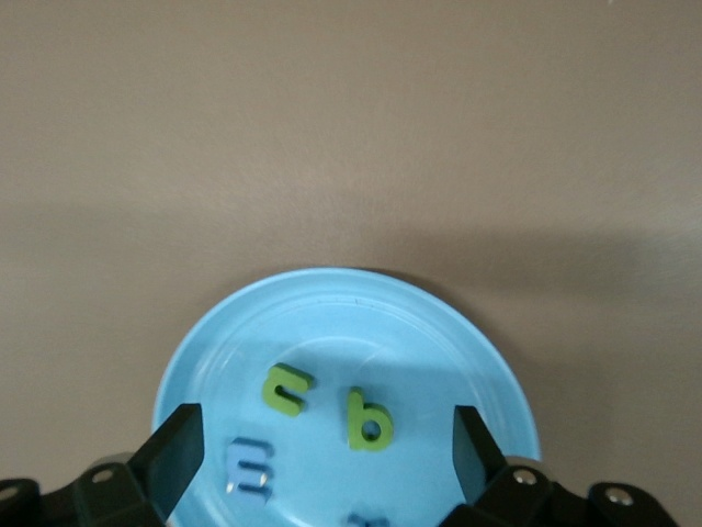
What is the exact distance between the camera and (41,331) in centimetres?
26.6

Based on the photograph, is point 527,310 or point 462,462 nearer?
point 462,462

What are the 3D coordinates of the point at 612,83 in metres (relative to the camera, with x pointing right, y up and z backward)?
(0.125, 0.089, -0.205)

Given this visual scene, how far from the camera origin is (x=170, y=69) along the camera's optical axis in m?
0.238

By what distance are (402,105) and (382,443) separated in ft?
0.580

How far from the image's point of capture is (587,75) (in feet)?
0.676

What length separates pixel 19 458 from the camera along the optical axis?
0.907ft

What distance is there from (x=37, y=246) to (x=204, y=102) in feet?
0.457

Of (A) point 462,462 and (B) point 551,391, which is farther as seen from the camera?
(B) point 551,391

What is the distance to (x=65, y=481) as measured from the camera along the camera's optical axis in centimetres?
27.3

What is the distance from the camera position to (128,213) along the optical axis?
25.0cm

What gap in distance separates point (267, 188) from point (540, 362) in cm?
17.3

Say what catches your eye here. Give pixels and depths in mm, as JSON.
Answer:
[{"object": "plate", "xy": [328, 312], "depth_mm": 228}]

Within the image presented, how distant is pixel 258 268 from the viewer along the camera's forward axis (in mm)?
240

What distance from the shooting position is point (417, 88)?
0.219 metres

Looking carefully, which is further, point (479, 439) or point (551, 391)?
point (551, 391)

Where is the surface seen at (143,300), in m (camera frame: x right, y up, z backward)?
(-0.127, -0.019, -0.253)

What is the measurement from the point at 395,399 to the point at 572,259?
11.7 centimetres
